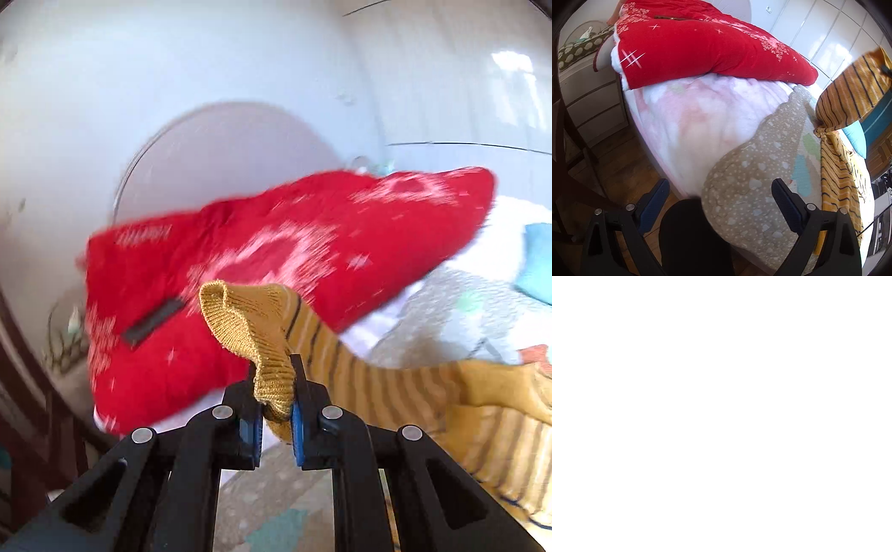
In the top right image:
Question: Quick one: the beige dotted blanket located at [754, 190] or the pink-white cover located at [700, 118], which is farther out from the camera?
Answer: The pink-white cover is farther.

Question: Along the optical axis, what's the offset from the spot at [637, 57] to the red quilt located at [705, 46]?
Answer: My estimate is 0.057 m.

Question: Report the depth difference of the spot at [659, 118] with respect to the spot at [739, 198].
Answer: My estimate is 0.058 m.

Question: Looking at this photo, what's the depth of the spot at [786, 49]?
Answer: Roughly 0.355 m from the viewpoint.

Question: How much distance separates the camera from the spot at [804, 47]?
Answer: It's roughly 1.332 m from the lens.

